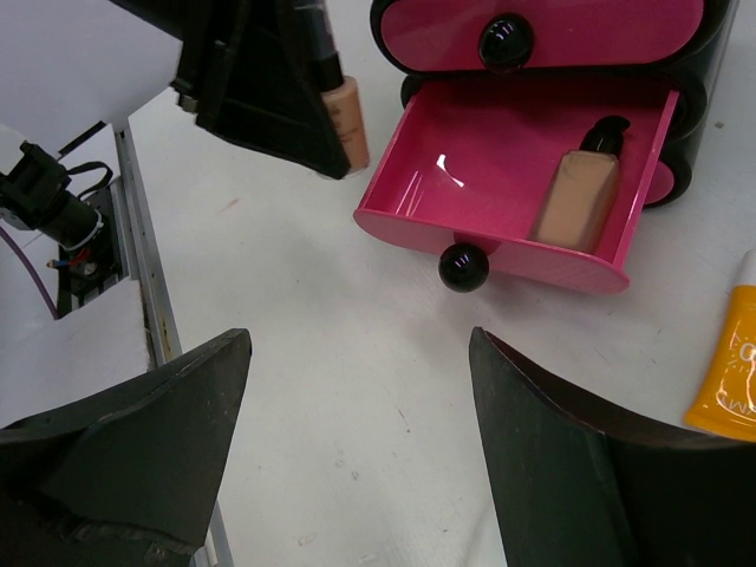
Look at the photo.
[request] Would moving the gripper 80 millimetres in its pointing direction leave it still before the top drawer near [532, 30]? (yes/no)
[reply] yes
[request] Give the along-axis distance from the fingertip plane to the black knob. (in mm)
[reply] 101 millimetres
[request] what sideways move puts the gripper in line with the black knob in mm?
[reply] right 56 millimetres
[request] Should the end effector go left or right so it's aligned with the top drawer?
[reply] right
